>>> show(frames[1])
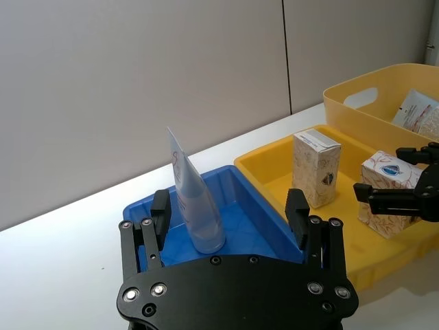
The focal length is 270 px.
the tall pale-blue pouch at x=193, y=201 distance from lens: 0.277 m.
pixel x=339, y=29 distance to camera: 0.603 m.
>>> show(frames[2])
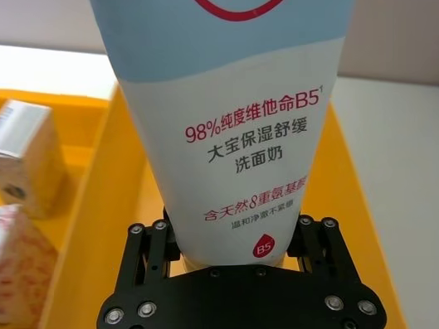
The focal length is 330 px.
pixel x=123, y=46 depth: 0.071 m.
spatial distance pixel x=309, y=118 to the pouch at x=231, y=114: 0.024 m.
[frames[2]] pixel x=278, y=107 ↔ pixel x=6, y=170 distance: 0.243 m.
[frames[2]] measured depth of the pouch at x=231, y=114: 0.082 m.
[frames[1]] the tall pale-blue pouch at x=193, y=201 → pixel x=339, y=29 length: 0.559 m.
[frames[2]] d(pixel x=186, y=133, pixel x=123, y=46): 0.025 m.
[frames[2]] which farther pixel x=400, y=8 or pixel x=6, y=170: Pixel x=400, y=8.
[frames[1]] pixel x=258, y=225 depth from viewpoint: 0.349 m.
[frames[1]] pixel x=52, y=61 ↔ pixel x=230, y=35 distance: 0.295 m.
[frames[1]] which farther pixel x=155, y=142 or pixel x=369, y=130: Pixel x=155, y=142.
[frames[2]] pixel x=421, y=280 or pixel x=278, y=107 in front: Pixel x=278, y=107.
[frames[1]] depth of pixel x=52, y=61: 0.392 m.
